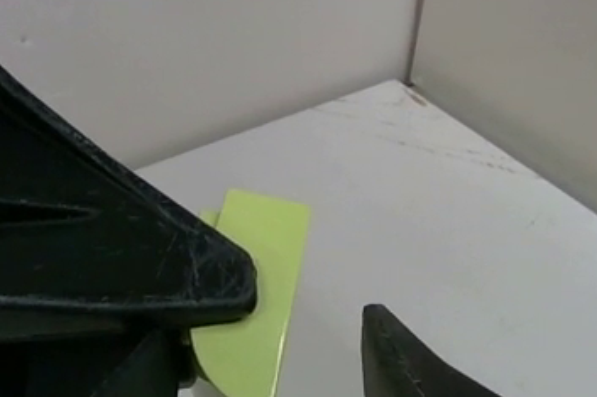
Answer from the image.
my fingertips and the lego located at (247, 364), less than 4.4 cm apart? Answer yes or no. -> yes
